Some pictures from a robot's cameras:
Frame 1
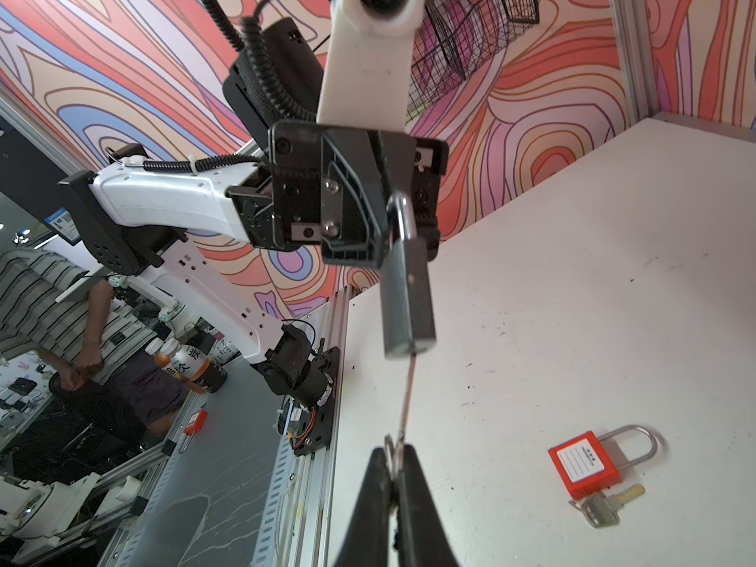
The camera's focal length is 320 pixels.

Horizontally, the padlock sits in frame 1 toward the right.
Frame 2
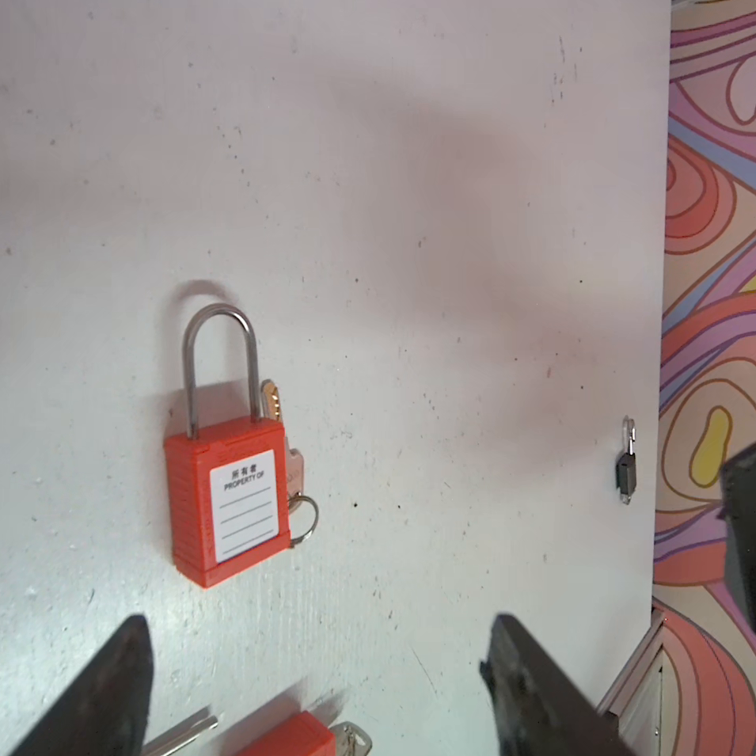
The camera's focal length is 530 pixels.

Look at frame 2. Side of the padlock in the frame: left.
